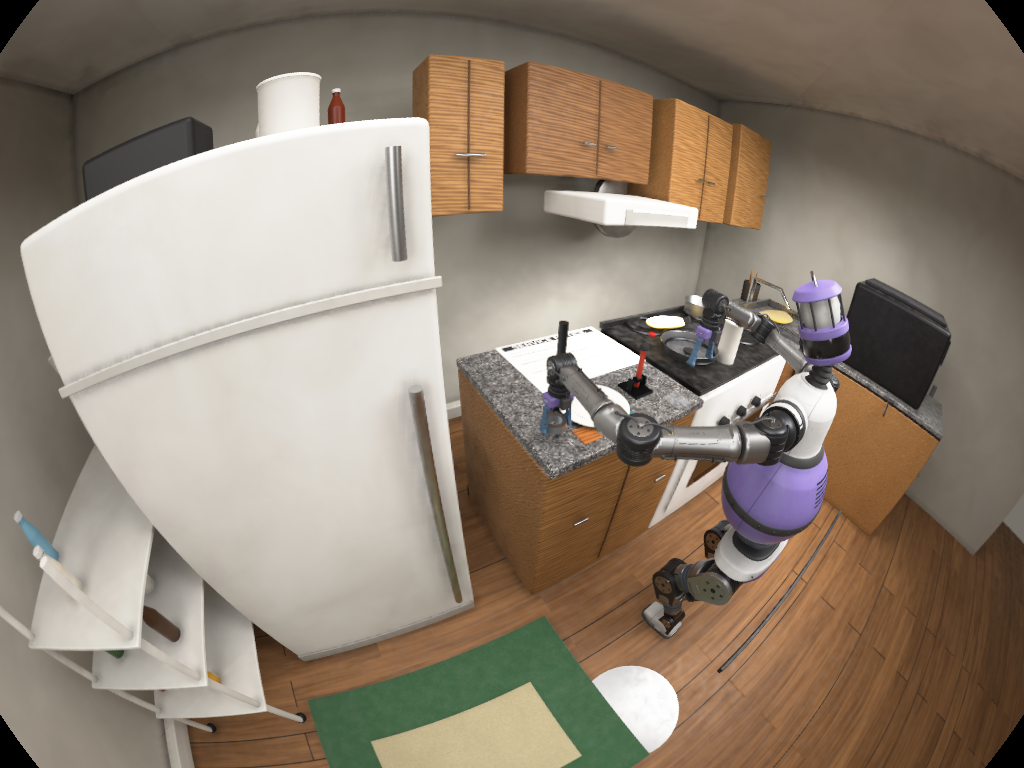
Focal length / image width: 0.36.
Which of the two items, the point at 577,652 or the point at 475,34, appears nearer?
the point at 577,652

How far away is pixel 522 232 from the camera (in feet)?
7.494

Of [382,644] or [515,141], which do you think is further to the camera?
[515,141]

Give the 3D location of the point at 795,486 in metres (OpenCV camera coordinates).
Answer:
(0.773, 0.280, 0.766)

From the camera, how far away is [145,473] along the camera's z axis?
0.516 metres

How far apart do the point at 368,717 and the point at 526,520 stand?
1.095 meters

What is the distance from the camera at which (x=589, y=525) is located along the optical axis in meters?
1.395

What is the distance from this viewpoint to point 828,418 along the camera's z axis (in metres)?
0.719

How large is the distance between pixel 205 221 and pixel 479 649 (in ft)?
5.542

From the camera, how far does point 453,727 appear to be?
966 millimetres

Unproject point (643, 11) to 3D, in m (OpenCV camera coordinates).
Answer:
(0.684, -1.937, 1.110)

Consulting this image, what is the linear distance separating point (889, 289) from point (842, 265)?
2.804 ft

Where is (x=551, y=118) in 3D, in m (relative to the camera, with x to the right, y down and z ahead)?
(0.180, -1.207, 1.362)

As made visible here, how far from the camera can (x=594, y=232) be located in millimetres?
2551

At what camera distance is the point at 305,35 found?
41.12 inches

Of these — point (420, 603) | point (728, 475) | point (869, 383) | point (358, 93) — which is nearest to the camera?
point (728, 475)

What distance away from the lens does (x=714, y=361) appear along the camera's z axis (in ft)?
5.076

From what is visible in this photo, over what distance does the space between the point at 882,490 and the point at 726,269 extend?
247.8 cm

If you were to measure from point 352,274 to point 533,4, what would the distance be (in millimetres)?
1934

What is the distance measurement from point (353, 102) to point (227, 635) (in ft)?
8.197

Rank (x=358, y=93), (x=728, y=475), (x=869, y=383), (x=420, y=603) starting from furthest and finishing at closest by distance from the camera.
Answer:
(x=869, y=383) → (x=358, y=93) → (x=420, y=603) → (x=728, y=475)

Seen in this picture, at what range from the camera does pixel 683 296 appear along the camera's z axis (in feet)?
11.333

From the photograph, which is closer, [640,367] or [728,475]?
[728,475]
